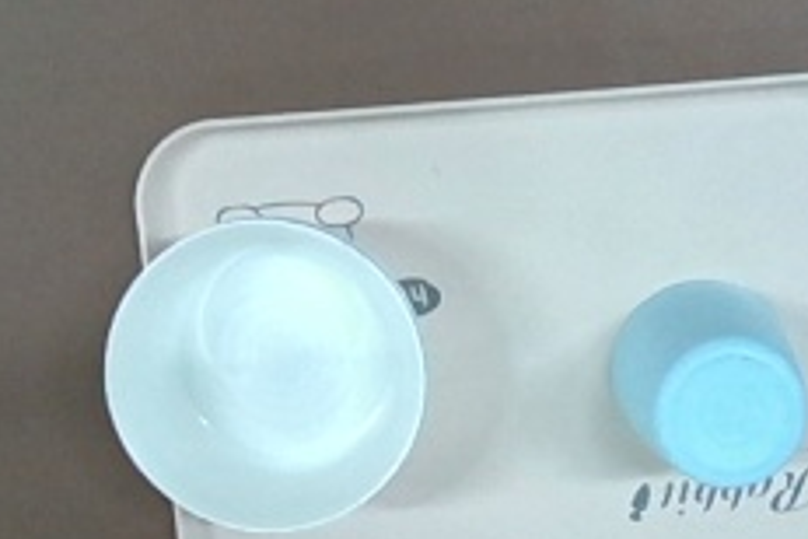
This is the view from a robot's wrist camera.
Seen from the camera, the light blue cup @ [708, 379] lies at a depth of 47.5 centimeters.
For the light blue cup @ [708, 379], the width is 6.2 centimeters.
